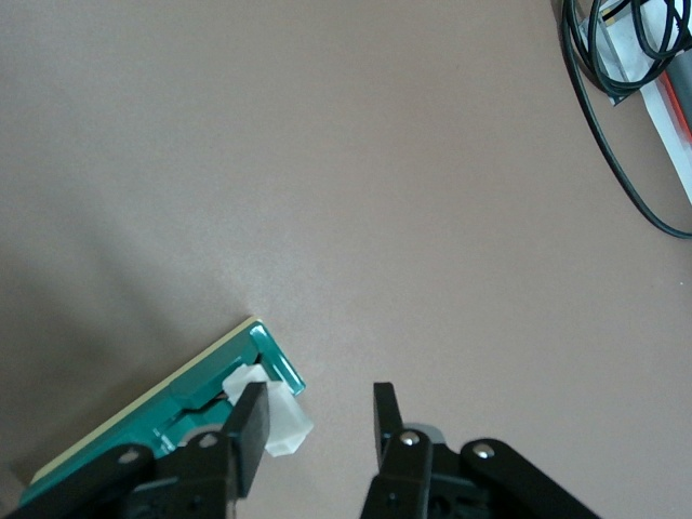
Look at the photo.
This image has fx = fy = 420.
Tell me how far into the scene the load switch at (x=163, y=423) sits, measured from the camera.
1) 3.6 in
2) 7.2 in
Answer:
2)
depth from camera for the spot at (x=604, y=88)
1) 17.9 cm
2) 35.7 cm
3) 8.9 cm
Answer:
2)
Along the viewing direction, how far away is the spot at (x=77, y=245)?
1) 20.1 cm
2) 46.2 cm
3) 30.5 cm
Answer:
1)
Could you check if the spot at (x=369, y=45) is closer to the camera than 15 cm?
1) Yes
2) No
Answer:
2)
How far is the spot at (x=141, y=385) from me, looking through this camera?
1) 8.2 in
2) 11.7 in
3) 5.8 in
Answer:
1)
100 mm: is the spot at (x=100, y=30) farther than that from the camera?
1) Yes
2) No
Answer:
1)
